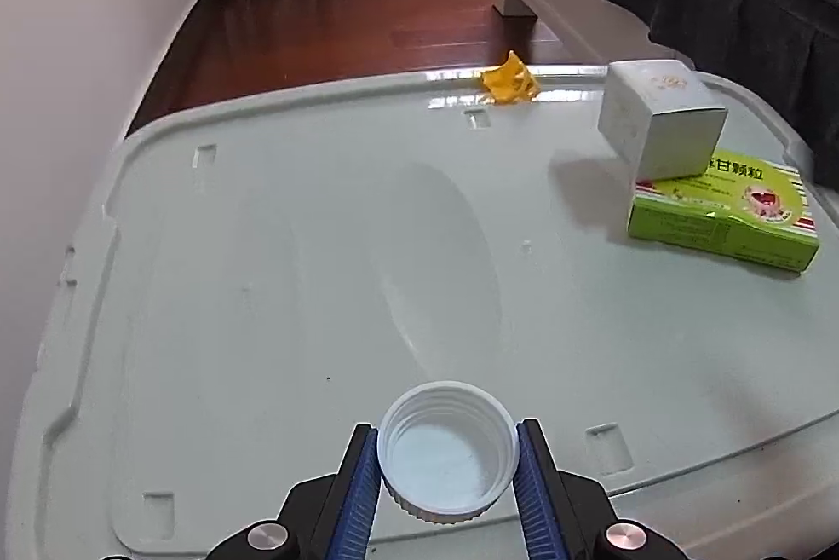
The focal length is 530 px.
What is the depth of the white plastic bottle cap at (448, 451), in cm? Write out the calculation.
Physical size ≈ 3.3 cm
Edges: (448, 380), (448, 523)
Apparent size = 523 − 380 = 143 px
Distance from the camera = focal length × physical size / apparent size = 530 × 3.3 / 143 = 12.2 cm
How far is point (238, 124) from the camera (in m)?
0.41
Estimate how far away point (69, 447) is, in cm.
23.1
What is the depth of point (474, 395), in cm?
12.7
